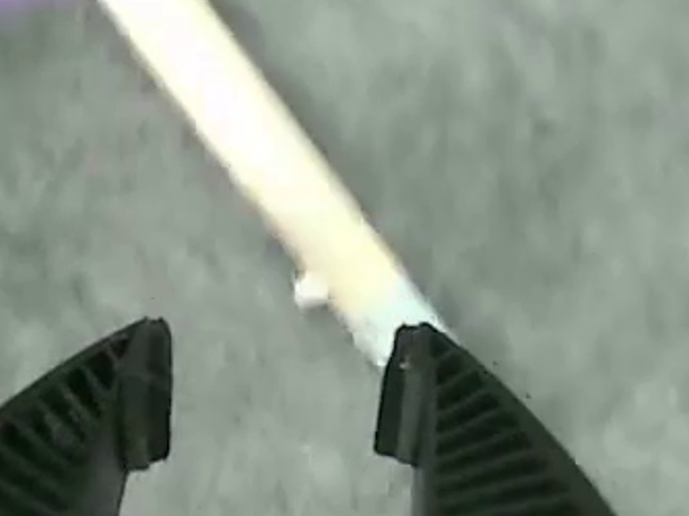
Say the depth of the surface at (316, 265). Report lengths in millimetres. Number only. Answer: 149
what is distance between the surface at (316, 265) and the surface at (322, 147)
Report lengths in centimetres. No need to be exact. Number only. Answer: 2
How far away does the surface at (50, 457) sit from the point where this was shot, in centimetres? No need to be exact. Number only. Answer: 10
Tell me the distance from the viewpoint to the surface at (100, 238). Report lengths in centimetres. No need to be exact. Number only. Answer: 15
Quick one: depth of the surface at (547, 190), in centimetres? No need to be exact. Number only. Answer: 15
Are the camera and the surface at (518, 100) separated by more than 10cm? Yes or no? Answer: yes
